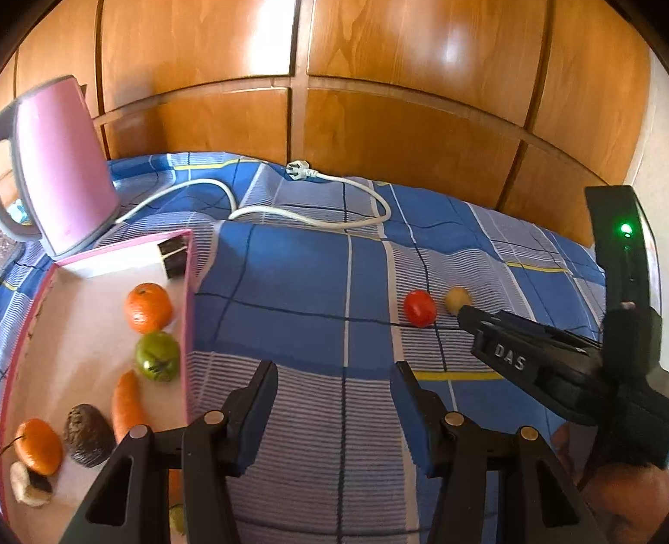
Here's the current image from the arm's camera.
Question: From the camera's point of view, is the pink-rimmed white tray at (x=187, y=297) or pixel (x=478, y=175) farther away?
Answer: Pixel (x=478, y=175) is more distant.

Question: Where along the depth axis is pixel (x=398, y=305), counting from the camera?
Answer: It's 0.219 m away.

Question: Depth of pixel (x=402, y=265) from the viewer?
Answer: It's about 0.248 m away.

Question: What's the camera's distance to pixel (x=353, y=500)?
Answer: The depth is 0.104 m.

